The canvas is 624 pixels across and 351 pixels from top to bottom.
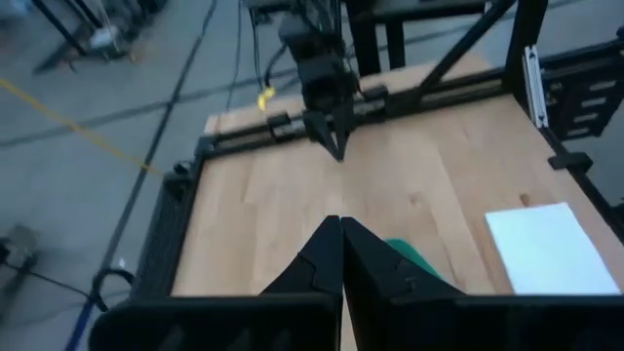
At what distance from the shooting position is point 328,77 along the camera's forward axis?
1.417 feet

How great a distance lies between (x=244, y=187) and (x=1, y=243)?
204.3cm

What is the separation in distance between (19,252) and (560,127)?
104.42 inches

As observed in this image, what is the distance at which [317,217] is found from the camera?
1.969 feet

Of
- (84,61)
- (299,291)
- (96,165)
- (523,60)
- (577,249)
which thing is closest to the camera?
(299,291)

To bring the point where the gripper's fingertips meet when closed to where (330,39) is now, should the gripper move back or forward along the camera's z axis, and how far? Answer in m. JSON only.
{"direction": "forward", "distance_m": 0.343}

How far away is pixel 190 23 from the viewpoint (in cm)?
397.6

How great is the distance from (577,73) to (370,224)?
53.4 cm

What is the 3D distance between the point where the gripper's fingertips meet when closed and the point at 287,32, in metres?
0.40

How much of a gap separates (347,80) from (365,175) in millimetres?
232

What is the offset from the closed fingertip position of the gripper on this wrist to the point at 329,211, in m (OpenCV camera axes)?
(0.017, 0.043, 0.494)

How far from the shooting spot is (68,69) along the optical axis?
158.51 inches

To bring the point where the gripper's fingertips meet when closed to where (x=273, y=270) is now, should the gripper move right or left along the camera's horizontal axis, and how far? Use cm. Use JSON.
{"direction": "left", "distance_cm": 8.2}

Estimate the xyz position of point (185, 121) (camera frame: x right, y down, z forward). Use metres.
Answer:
(-1.058, -0.471, 2.583)

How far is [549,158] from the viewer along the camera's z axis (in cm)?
55.0

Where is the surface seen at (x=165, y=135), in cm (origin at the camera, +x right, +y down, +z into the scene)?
(-120.1, -35.1, 252.6)

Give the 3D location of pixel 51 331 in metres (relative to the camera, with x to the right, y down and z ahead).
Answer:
(-1.358, 0.785, 1.611)

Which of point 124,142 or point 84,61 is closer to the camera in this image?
point 124,142

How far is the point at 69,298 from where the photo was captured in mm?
1710

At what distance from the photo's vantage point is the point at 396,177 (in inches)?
24.04

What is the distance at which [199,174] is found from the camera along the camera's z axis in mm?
759

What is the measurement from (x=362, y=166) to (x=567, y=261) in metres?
0.36

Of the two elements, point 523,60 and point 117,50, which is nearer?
point 523,60

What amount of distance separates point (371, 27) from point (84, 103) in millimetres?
3513

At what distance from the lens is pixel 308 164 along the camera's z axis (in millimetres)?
694

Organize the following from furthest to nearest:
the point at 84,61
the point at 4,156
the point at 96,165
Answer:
the point at 84,61 → the point at 4,156 → the point at 96,165

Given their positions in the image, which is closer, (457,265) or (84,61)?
(457,265)
